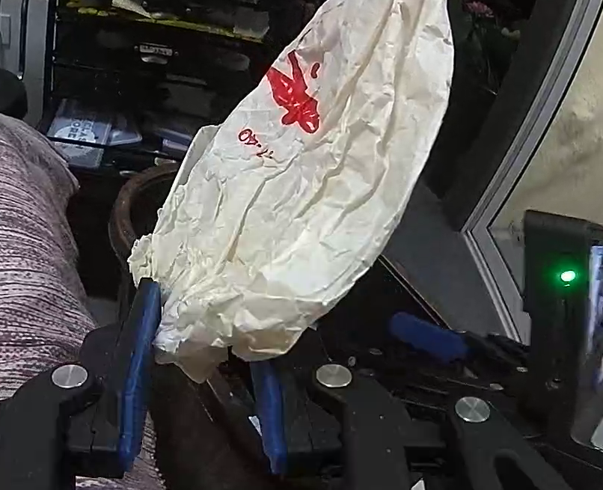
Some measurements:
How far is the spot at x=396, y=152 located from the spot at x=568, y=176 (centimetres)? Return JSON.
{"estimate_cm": 173.9}
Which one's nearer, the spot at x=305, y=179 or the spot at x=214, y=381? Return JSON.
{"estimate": "spot at x=305, y=179"}
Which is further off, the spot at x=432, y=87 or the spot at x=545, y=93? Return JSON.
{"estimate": "spot at x=545, y=93"}
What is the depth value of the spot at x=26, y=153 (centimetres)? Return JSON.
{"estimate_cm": 31.9}
